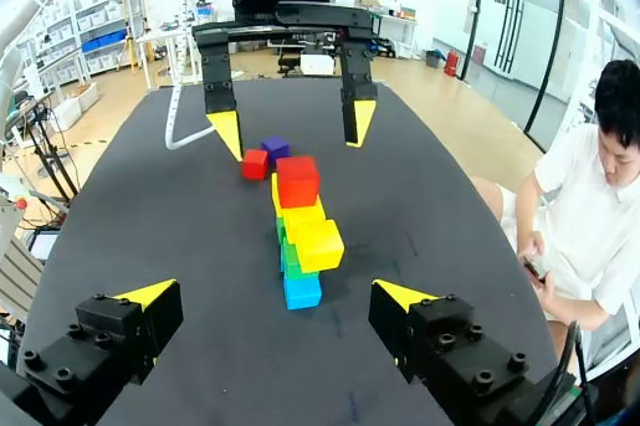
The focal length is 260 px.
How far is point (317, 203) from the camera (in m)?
0.22
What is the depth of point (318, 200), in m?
0.22
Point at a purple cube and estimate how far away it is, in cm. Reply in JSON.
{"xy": [278, 150], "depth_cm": 38.5}
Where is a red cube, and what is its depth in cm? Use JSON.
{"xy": [297, 175], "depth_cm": 20.2}
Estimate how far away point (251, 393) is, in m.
0.18
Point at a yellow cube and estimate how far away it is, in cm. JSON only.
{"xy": [320, 245], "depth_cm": 19.2}
